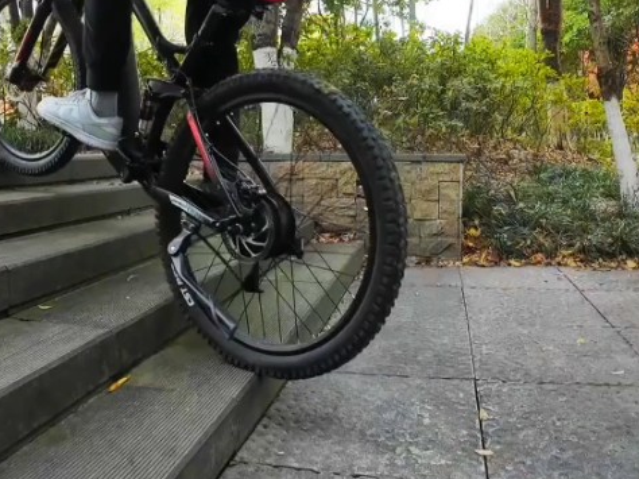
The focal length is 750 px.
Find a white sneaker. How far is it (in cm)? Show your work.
Pixel: (82, 120)
Opposite edges: (42, 100), (119, 138)
Span in the image = √((119 − 42)² + (138 − 100)²) = 86 px
Physical span ≈ 25.3 cm
Depth = focal length × physical span / span in the image = 750 × 25.3 / 86 = 220.6 cm
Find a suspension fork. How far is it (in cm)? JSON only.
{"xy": [38, 26], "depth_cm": 279.6}
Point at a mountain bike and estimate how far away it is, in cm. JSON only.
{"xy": [216, 163], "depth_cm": 202.4}
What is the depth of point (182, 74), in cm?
207.1
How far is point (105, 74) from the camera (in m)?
2.186
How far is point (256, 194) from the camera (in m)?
1.994
